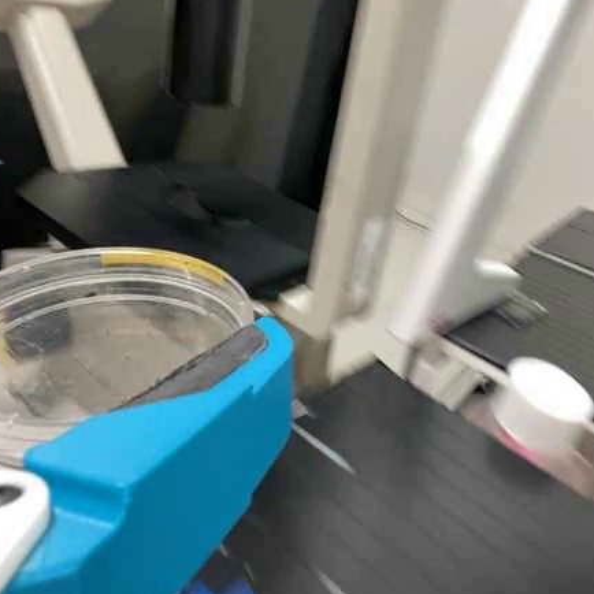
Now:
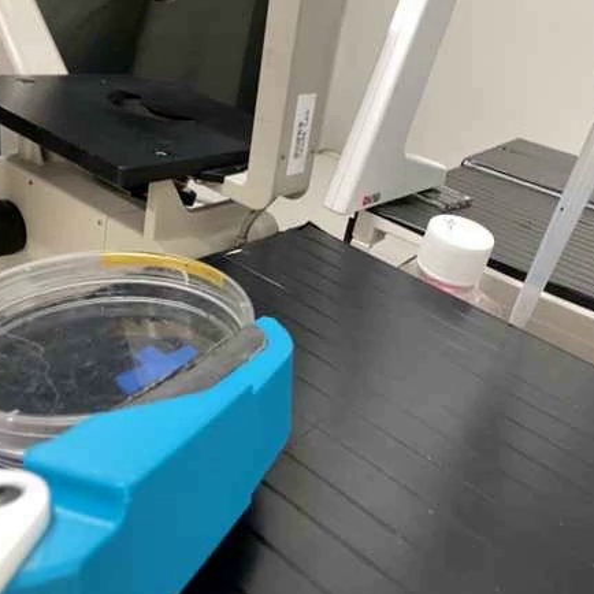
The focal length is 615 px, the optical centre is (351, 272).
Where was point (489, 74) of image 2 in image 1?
[554, 135]
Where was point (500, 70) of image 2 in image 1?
[566, 131]
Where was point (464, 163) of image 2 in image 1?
[530, 250]
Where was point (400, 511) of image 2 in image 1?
out of view
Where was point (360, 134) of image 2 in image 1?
[432, 262]
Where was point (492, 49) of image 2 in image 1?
[558, 110]
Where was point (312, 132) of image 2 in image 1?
[378, 253]
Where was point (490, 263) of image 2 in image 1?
hidden
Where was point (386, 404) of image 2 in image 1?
out of view
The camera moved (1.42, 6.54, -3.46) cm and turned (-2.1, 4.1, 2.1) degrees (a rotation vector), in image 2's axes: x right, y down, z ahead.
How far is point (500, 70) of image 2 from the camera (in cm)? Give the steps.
Match in image 1: (566, 131)
Lens distortion: small
Without the rotation = (566, 131) rotated by (2.1, -4.1, -2.1) degrees = (514, 103)
Disparity in y = 103 - 70 = 33 px
Pixels from centre = 103 - 272 = -169 px
Depth = (focal length * move down - pixels from centre * move ahead) / disparity = (615 * 6.54 - (-169) * (-3.46)) / 33 = (4022.1 - 584.74) / 33 = 3437.36 / 33 = 104.2 cm
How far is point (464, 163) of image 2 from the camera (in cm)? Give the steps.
Match in image 1: (530, 250)
Lens distortion: small
Without the rotation = (530, 250) rotated by (2.1, -4.1, -2.1) degrees = (482, 222)
Disparity in y = 222 - 163 = 59 px
Pixels from centre = 222 - 272 = -50 px
Depth = (focal length * move down - pixels from centre * move ahead) / disparity = (615 * 6.54 - (-50) * (-3.46)) / 59 = (4022.1 - 173) / 59 = 3849.1 / 59 = 65.2 cm
